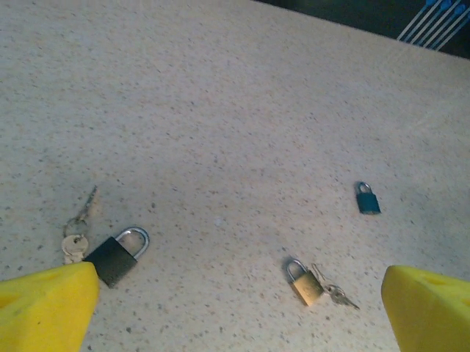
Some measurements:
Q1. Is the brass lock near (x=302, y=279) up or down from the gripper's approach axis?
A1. Shift down.

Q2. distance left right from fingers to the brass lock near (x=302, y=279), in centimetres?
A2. Best guess: 6.0 cm to the right.

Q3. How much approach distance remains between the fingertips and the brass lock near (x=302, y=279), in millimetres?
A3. 129 mm more.

